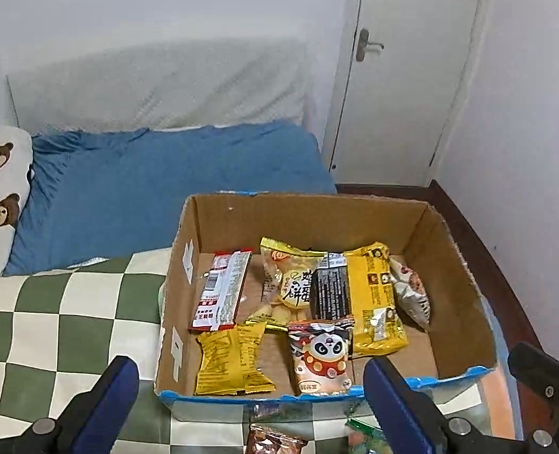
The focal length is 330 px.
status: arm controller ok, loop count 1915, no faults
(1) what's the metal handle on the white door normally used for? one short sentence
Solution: It's used to open and close the door.
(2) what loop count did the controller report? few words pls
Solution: 1915 loops
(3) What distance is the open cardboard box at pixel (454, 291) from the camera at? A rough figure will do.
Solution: 36 centimeters
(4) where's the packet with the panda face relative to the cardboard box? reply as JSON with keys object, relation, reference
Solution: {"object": "panda face packet", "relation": "in", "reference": "cardboard box"}
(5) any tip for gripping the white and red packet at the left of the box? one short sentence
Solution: Pinch it gently by an edge so the wrapper doesn't tear and the contents don't get crushed.
